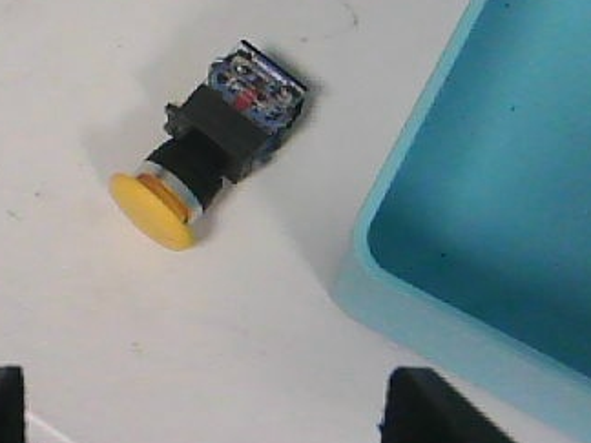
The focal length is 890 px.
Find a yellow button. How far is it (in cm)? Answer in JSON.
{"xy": [157, 217], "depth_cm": 32.9}
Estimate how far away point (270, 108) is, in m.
0.338
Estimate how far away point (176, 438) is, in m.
0.331
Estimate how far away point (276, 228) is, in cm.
35.4
